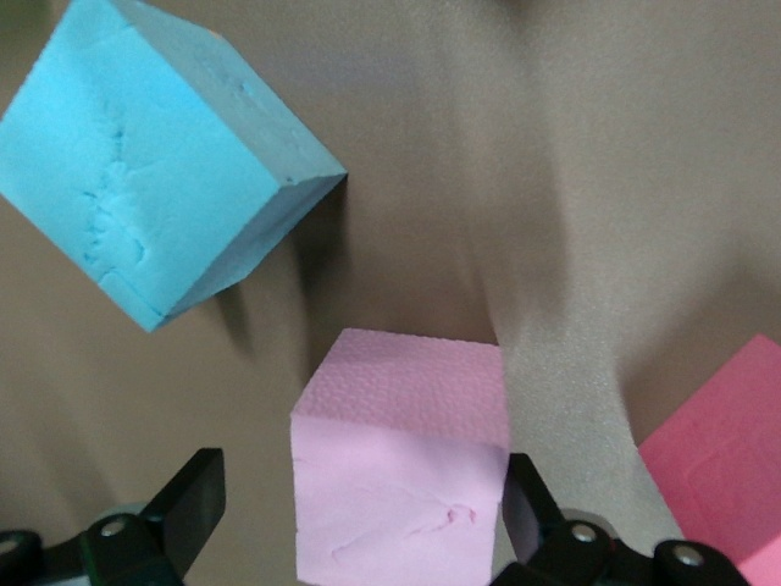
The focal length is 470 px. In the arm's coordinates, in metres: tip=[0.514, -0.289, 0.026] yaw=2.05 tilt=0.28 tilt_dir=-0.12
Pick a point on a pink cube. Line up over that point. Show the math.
Pink cube: pixel (403, 469)
Spot straight below the gripper: (364, 477)
Error right in the image ≈ 0.018 m
Error up in the image ≈ 0.027 m
Image right, in the arm's axes = (cos(yaw), sin(yaw)) = (cos(2.05), sin(2.05)) = (-0.461, 0.887)
Image up, in the arm's axes = (-sin(yaw), cos(yaw)) = (-0.887, -0.461)
Move = error right × image right + error up × image up = 0.018 × (-0.461, 0.887) + 0.027 × (-0.887, -0.461) = (-0.032, 0.004) m
Target = tip + move = (0.514, -0.289) + (-0.032, 0.004) = (0.482, -0.285) m
Length of the move = √((-0.032)² + 0.004²) = 0.032 m
Lined up already (within 0.02 m)? 0.032 ≥ 0.02, so no
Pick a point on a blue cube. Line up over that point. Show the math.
Blue cube: pixel (148, 160)
Spot straight below the gripper: (364, 477)
Error right in the image ≈ -0.043 m
Error up in the image ≈ 0.108 m
Image right, in the arm's axes = (cos(yaw), sin(yaw)) = (cos(2.05), sin(2.05)) = (-0.461, 0.887)
Image up, in the arm's axes = (-sin(yaw), cos(yaw)) = (-0.887, -0.461)
Move = error right × image right + error up × image up = -0.043 × (-0.461, 0.887) + 0.108 × (-0.887, -0.461) = (-0.076, -0.088) m
Target = tip + move = (0.514, -0.289) + (-0.076, -0.088) = (0.438, -0.377) m
Length of the move = √((-0.076)² + (-0.088)²) = 0.116 m
Lined up already (within 0.02 m)? 0.116 ≥ 0.02, so no
